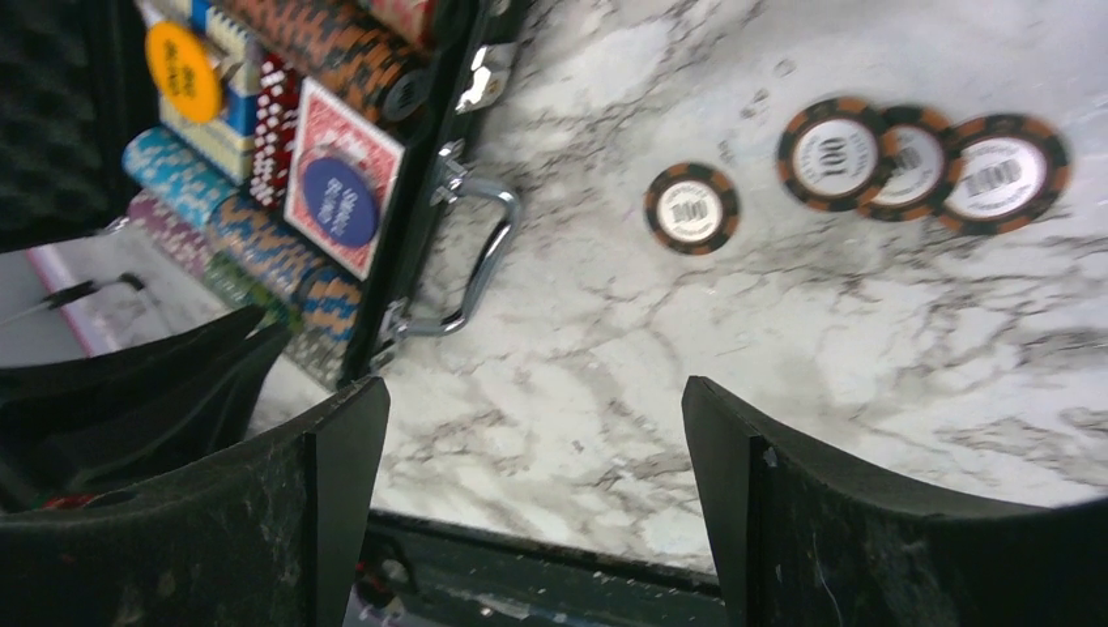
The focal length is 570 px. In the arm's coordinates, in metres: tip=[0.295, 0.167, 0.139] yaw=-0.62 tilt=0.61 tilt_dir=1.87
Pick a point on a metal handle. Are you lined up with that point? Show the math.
Metal handle: at (478, 188)
Going straight down, the gripper lands at: (684, 234)
Gap right in the picture ≈ -0.090 m
Gap up in the picture ≈ 0.014 m
Picture right, in the arm's axes = (cos(yaw), sin(yaw)) = (cos(-0.62), sin(-0.62)) = (0.814, -0.581)
Picture up, in the arm's axes = (-sin(yaw), cos(yaw)) = (0.581, 0.814)
Move = gap right · picture right + gap up · picture up = -0.090 · (0.814, -0.581) + 0.014 · (0.581, 0.814) = (-0.065, 0.064) m
Target = tip + move = (0.295, 0.167) + (-0.065, 0.064) = (0.230, 0.231) m
Distance to move = √((-0.065)² + 0.064²) = 0.091 m
Lined up (within 0.02 m)? 0.091 ≥ 0.02, so no
